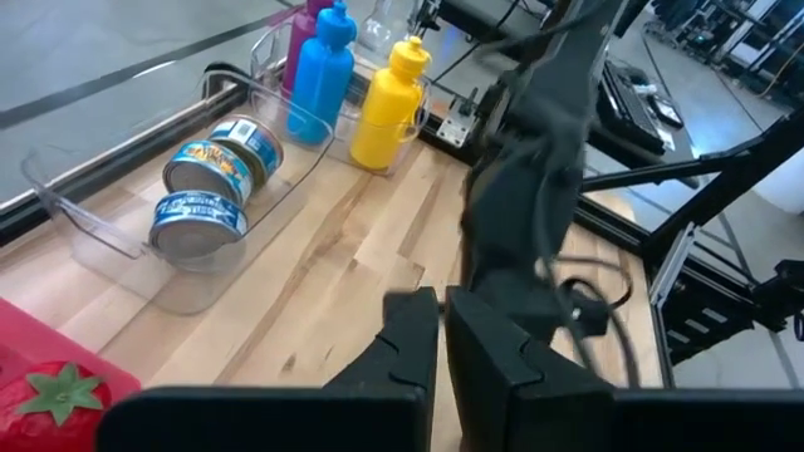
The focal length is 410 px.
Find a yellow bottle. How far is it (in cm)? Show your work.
Location: (392, 102)
Opposite edges: (370, 167), (413, 37)
Size in the image = sqrt((413 - 370)^2 + (167 - 37)^2) = 137 px
Real size ≈ 19.3 cm
Distance from the camera = focal length * real size / size in the image = 410 * 19.3 / 137 = 57.8 cm
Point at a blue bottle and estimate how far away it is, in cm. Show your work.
Location: (324, 68)
Opposite edges: (298, 67), (351, 77)
Size in the image = sqrt((351 - 298)^2 + (77 - 67)^2) = 54 px
Real size ≈ 7.1 cm
Distance from the camera = focal length * real size / size in the image = 410 * 7.1 / 54 = 53.9 cm
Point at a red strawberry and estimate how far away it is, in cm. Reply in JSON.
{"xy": [57, 399], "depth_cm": 25.9}
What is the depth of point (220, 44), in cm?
229.8
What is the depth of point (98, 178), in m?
0.43
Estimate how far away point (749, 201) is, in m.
3.62
